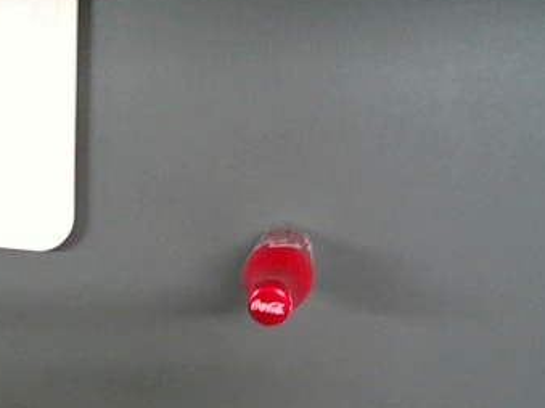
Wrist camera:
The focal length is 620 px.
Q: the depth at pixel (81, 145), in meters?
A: 0.557
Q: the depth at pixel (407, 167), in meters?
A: 0.542
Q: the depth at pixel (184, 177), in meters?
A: 0.554
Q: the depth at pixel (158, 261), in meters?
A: 0.561
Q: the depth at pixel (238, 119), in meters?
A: 0.548
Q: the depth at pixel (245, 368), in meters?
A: 0.566
